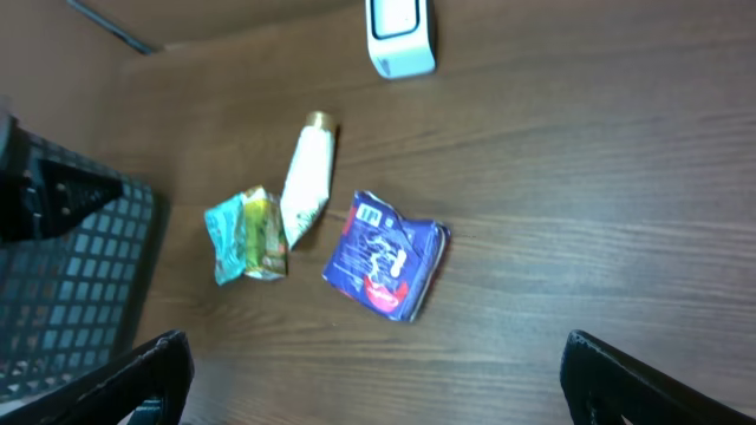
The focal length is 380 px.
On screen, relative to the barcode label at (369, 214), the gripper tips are lower.
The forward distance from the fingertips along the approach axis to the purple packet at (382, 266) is 12.2 inches.
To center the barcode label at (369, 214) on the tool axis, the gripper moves 0.4 inches to the left and 5.2 inches down.
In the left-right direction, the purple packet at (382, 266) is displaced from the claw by 0.3 inches to the right.
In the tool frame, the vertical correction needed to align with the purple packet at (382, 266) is 6.9 inches down.
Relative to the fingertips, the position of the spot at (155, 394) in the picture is lower.
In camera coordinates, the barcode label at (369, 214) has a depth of 18.8 inches.
